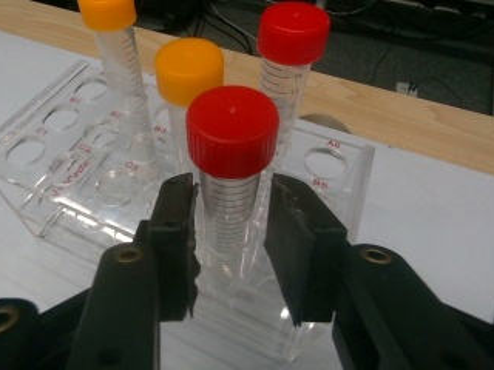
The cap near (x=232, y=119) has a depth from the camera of 7.3 cm.
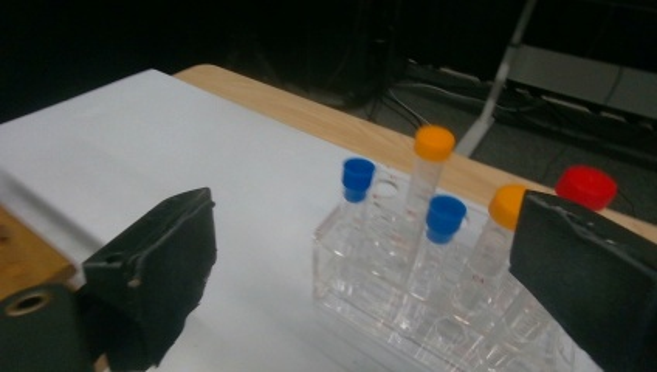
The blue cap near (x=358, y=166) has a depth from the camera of 17.0 cm.
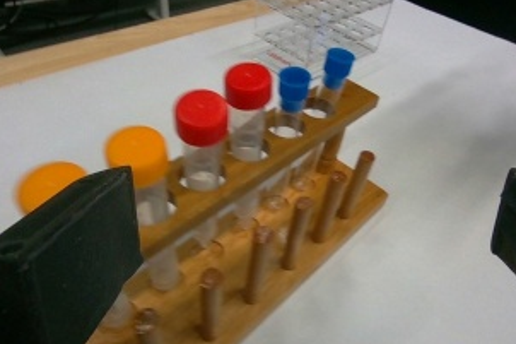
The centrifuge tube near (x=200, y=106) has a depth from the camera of 13.9 cm.
